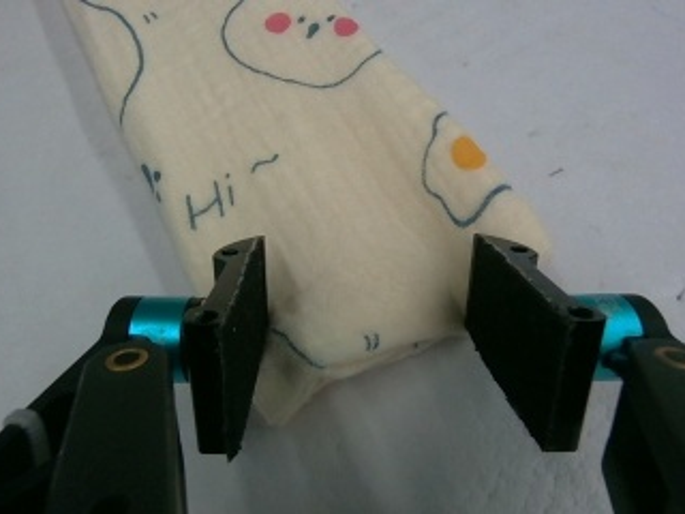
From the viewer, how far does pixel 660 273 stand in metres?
0.114

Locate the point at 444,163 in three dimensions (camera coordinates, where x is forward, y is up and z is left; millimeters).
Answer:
(111, 22, -24)

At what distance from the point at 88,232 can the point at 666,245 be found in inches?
6.02

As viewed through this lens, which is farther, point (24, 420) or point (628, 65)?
point (628, 65)

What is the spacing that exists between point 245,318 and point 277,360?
20mm

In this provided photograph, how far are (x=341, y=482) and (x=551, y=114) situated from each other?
4.64 inches

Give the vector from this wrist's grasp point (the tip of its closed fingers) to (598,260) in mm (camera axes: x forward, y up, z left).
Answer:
(4, 6, -59)

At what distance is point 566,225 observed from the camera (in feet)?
0.401

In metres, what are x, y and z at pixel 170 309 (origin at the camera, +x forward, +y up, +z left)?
(0.076, -0.009, 0.029)

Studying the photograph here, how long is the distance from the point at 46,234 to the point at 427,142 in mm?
110

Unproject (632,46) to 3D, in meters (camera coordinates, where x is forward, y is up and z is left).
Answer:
(0.154, 0.068, -0.094)

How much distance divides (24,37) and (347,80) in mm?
138

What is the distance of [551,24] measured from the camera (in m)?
0.161

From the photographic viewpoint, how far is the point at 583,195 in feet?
0.415

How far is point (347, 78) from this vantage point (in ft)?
0.454

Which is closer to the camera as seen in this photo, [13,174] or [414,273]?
[414,273]

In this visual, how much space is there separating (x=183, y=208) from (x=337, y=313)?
5.4 cm

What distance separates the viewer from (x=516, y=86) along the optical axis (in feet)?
0.484

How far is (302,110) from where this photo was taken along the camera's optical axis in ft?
0.438

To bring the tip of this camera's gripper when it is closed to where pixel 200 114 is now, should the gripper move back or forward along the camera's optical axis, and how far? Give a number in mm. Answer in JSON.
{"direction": "forward", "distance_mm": 27}

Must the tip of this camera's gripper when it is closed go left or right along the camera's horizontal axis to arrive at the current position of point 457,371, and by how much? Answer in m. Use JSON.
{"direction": "right", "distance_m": 0.022}

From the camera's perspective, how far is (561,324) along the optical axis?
0.215 feet

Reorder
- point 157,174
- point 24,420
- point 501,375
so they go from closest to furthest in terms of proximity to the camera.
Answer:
1. point 24,420
2. point 501,375
3. point 157,174

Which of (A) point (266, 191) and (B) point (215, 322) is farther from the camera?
(A) point (266, 191)

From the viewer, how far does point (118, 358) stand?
6.3 cm

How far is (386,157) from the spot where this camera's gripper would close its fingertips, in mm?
33

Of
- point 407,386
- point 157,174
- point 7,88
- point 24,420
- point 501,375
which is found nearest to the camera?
point 24,420
